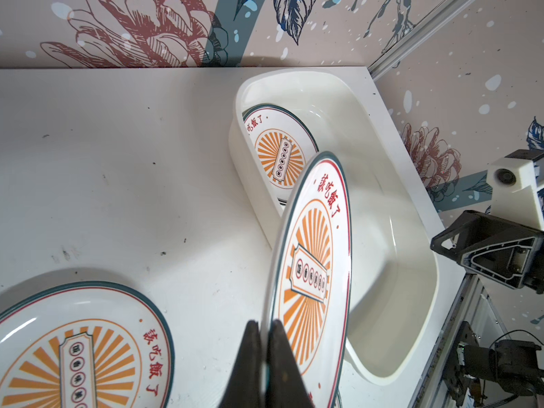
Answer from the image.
Where in the image do you see an orange sunburst, and how far from the camera (in cm)?
(x=314, y=233), 17.0 cm
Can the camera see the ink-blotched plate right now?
No
Distance of point (x=17, y=38) from the lens (cm)? Digits only.
24.1
